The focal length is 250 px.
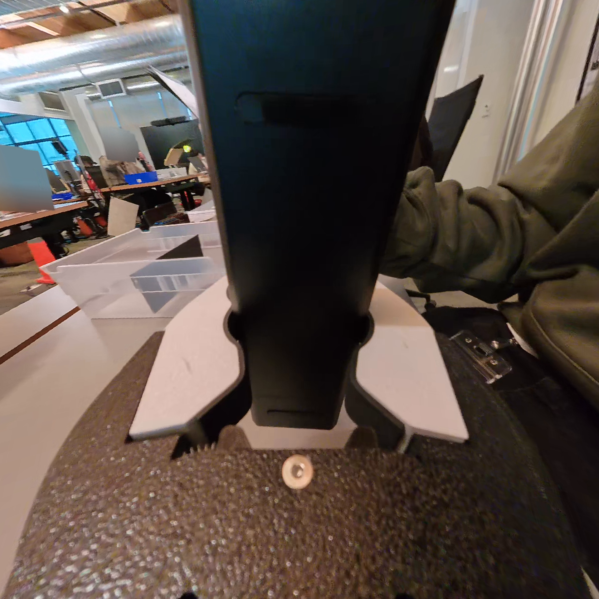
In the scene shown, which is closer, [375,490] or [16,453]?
[375,490]

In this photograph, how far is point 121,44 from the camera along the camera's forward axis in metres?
4.415

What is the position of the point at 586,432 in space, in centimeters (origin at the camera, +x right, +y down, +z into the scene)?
(23.8, 11.0, 20.8)

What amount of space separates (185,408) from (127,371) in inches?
0.97

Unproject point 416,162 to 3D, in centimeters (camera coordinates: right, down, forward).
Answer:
(42.2, -49.8, 91.1)

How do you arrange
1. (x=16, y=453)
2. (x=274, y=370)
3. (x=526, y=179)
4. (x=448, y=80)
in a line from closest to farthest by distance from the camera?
(x=274, y=370) → (x=16, y=453) → (x=526, y=179) → (x=448, y=80)

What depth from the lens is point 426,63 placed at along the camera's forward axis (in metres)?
0.049

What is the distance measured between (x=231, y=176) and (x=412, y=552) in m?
0.082

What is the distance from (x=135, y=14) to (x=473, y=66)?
5.438 metres

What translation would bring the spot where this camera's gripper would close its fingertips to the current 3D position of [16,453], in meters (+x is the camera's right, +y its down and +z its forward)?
(-0.257, 0.151, 0.086)

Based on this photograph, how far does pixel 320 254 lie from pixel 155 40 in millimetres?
6799

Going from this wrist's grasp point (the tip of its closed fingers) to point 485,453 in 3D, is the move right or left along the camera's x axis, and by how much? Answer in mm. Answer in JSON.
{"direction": "right", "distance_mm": 42}

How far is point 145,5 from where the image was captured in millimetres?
4165

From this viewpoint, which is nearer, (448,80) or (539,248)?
(539,248)

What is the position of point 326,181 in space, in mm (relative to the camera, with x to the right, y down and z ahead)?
(7, -29, 62)

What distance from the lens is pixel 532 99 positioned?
8.730 ft

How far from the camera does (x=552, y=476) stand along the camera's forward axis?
0.190 m

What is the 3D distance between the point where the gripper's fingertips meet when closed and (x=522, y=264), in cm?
26.5

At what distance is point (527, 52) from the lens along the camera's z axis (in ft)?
8.545

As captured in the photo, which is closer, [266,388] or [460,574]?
[460,574]

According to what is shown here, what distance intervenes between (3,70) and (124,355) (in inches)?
309.03

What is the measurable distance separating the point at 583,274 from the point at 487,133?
13.701 ft

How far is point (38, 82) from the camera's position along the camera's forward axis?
497.1cm

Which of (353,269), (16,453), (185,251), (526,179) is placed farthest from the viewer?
(185,251)

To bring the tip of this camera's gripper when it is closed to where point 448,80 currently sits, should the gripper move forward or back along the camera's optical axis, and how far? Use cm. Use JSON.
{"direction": "forward", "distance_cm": 314.1}

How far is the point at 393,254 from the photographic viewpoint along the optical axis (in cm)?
26.3

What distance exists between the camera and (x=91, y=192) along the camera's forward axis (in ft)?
11.737
